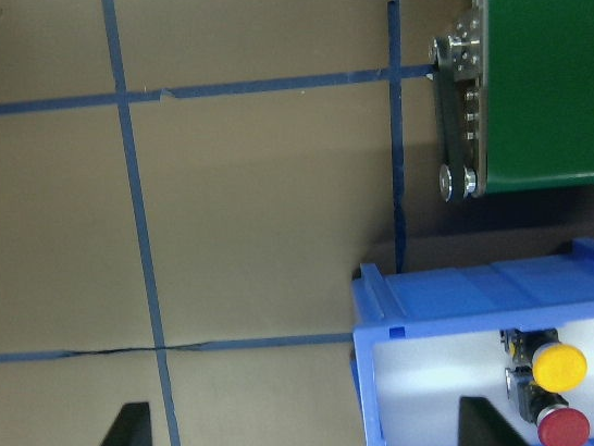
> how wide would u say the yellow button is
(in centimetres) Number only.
3.8
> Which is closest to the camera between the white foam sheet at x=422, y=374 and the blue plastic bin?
blue plastic bin
